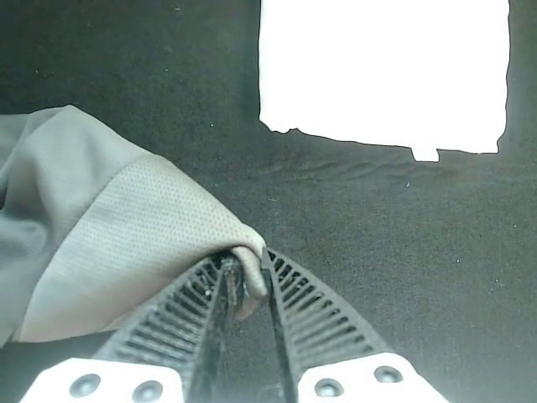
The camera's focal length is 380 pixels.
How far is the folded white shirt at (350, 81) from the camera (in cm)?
28.5
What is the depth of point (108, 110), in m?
0.24
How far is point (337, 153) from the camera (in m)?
0.26
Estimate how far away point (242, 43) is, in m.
0.26
